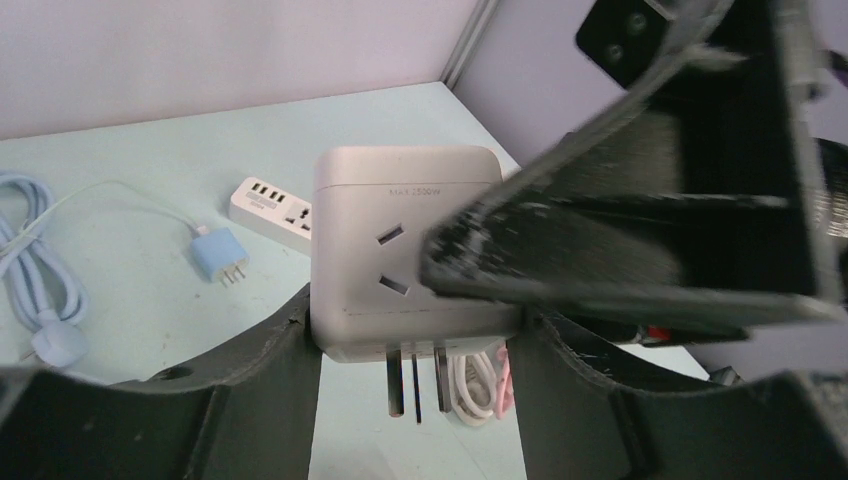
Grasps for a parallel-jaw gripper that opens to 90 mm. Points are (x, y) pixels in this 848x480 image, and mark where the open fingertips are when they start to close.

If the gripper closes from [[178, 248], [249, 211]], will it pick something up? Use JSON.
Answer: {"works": false, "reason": "slips"}

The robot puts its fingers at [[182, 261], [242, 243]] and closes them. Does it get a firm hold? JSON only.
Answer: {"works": true}

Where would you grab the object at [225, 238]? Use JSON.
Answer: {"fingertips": [[181, 239], [258, 276]]}

